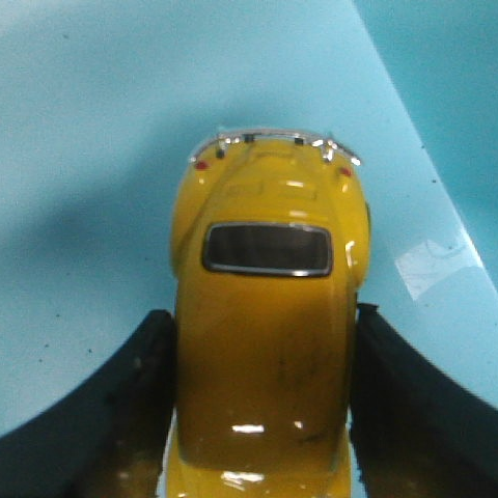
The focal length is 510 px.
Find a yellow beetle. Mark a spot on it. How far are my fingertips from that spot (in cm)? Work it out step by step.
Where the fingertips would meet: pixel (260, 373), depth ≈ 11.6 cm
Yellow beetle: pixel (272, 225), depth ≈ 11.2 cm
Forward = object depth − fingertip depth = 11.2 − 11.6 = -0.4 cm
Right of the fingertips ≈ 0.3 cm
Down from the fingertips ≈ -3.4 cm
Distance = √(forward² + right² + down²) = √((-0.4)² + 0.3² + (-3.4)²) = 3.4 cm
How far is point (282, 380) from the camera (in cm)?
10.4
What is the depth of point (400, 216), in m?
0.20
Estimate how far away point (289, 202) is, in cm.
11.4
